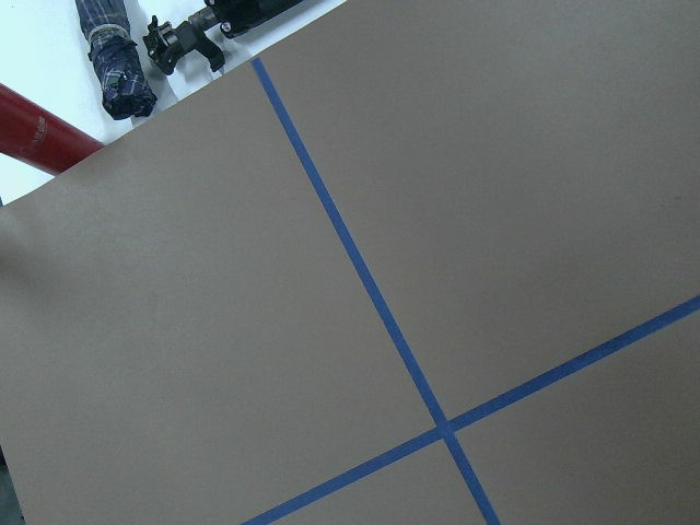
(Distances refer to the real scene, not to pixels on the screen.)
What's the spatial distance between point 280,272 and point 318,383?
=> Just about 10.6 cm.
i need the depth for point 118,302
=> 49.9 cm or so.
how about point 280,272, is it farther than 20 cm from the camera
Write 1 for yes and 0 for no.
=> 1
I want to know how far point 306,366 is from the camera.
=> About 45.3 cm.
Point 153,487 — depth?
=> Maybe 46.3 cm.
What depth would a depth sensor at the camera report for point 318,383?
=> It's 44.8 cm away.
